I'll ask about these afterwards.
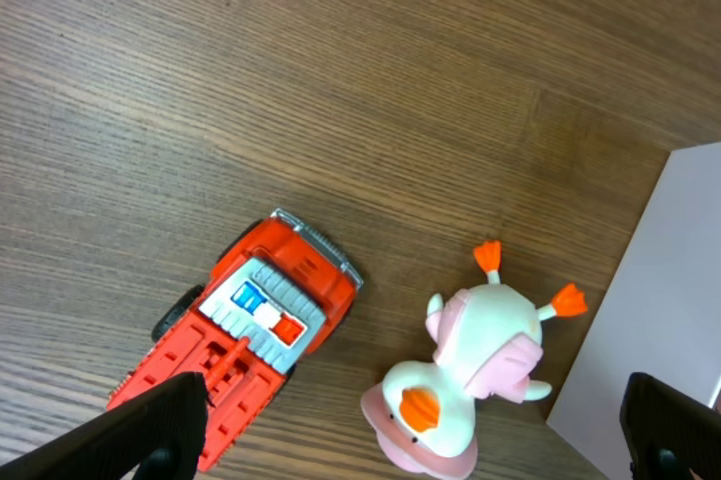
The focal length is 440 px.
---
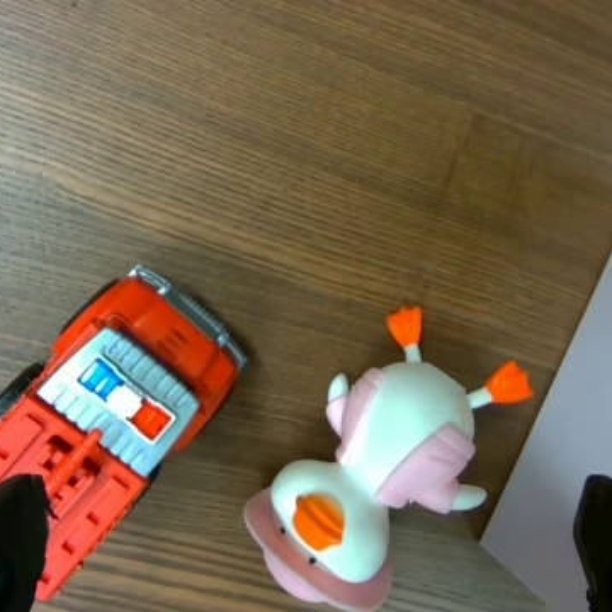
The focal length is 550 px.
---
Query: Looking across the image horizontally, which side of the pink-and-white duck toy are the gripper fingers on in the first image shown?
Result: left
